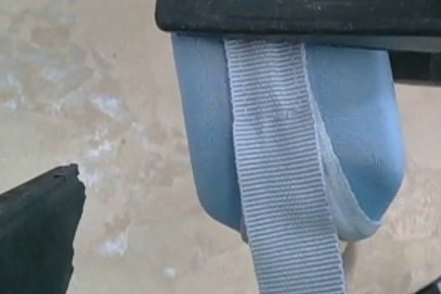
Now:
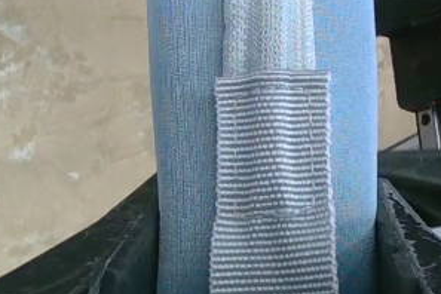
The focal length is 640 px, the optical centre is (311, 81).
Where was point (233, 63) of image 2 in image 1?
moved
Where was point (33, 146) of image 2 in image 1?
[127, 237]
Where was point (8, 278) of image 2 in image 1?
on the gripper
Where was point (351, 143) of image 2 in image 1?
moved
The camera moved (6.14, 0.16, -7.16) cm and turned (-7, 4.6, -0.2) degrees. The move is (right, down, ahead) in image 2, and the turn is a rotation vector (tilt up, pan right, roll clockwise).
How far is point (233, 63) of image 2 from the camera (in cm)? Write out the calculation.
Same point in image 1: it moved, so can't triangulate
Depth ≈ 11.3 cm
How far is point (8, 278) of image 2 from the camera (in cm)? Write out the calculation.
Same point in image 1: it moves with the camera, so can't triangulate
Depth ≈ 8.4 cm
